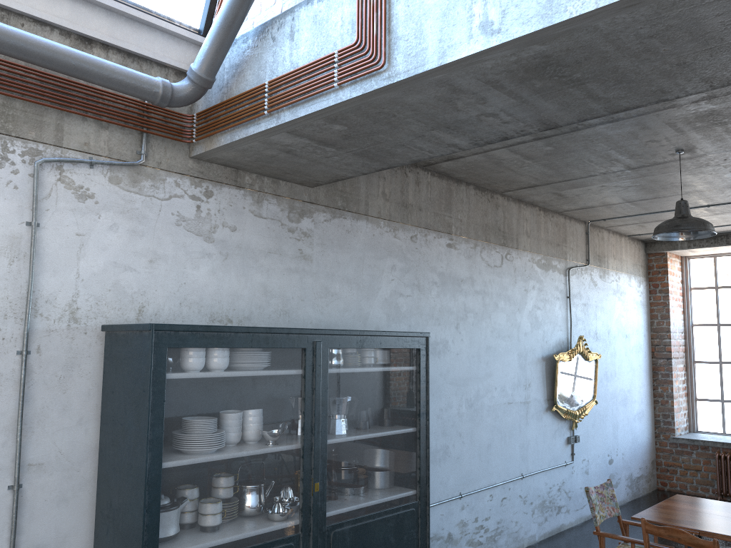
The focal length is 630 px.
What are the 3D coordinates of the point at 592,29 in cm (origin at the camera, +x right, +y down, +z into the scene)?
(88, -95, 247)

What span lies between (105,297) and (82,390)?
0.55 metres

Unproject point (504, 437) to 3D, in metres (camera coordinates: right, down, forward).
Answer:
(1.49, 1.75, 6.78)

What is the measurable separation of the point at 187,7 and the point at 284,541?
11.5ft

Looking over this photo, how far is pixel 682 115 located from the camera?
466 cm

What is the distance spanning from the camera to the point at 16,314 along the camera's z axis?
3.38 meters

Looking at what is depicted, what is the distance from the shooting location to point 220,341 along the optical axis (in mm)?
3609

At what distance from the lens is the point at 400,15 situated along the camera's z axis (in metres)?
2.99

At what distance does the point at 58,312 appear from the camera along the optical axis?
3.54 metres

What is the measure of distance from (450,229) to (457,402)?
5.63 ft

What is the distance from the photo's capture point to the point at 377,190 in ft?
18.3

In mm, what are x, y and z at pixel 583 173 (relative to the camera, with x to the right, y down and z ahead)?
(2149, -995, 6238)

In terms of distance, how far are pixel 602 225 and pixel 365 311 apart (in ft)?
16.5

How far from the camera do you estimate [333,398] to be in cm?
424

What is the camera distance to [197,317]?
13.7 ft

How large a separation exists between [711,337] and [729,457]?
2.01 metres

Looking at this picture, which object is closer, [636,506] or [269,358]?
[269,358]

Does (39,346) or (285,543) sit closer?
(39,346)

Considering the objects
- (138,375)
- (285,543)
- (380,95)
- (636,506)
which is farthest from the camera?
(636,506)

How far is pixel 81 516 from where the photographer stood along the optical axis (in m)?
3.55

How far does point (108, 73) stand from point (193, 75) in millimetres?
490

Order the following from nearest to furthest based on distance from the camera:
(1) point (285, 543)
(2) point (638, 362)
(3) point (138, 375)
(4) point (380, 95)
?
(4) point (380, 95)
(3) point (138, 375)
(1) point (285, 543)
(2) point (638, 362)

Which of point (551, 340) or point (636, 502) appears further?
point (636, 502)
